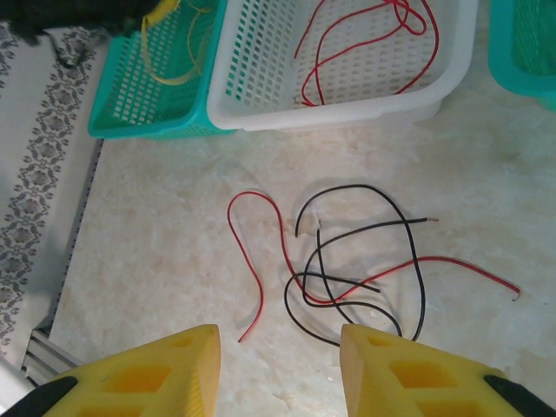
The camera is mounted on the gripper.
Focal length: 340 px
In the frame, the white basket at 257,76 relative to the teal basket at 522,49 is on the left.
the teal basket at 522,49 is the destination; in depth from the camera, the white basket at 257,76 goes closer
